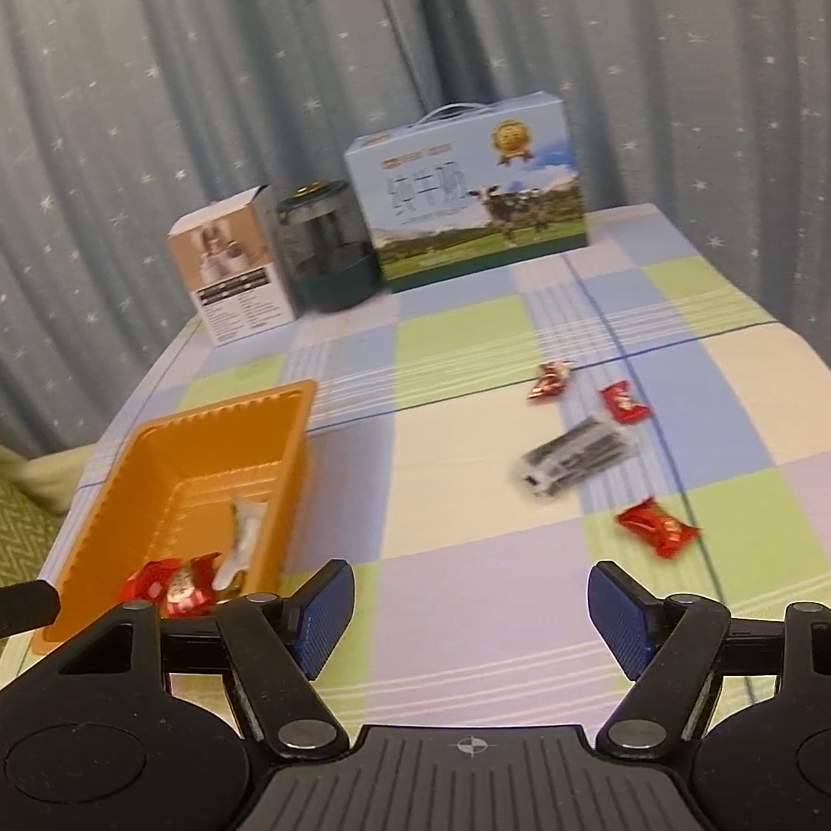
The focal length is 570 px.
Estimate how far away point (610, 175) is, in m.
0.833
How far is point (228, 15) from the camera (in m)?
0.634
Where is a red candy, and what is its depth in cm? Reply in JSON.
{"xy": [655, 527], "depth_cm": 34.1}
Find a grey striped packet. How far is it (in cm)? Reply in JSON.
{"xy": [574, 458], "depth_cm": 39.8}
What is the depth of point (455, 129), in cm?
60.8
